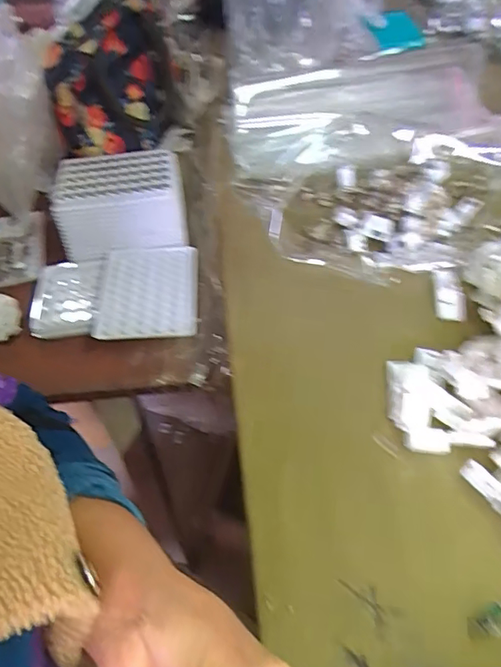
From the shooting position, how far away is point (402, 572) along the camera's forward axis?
1.085ft

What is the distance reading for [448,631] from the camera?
0.31 meters

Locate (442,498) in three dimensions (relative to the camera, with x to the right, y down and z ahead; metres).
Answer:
(0.132, 0.113, 0.362)

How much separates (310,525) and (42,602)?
7.02 inches

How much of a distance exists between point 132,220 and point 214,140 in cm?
22.1

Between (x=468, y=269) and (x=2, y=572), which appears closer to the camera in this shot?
(x=2, y=572)

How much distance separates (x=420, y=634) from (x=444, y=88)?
2.215 feet

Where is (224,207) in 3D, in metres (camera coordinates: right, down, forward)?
(-0.028, -0.136, 0.568)

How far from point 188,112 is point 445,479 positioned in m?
0.62

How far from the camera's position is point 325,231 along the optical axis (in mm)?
525

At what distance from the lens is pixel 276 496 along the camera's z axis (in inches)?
14.44

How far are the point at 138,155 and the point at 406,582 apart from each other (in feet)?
1.64

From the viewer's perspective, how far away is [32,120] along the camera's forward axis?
0.63 meters

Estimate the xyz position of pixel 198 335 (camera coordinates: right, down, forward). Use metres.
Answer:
(-0.051, 0.002, 0.522)

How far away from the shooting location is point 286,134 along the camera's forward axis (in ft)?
2.24

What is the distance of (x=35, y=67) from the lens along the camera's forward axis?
1.919 feet

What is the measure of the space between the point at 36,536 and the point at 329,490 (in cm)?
19.5

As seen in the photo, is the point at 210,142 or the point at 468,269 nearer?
the point at 468,269

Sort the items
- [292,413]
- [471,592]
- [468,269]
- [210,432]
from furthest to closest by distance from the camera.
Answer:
1. [210,432]
2. [468,269]
3. [292,413]
4. [471,592]

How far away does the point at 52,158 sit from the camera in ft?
2.27

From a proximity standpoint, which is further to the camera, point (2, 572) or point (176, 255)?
point (176, 255)

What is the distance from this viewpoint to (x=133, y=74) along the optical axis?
0.70 metres

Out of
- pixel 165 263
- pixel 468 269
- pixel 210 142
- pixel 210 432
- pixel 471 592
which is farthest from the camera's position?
pixel 210 432
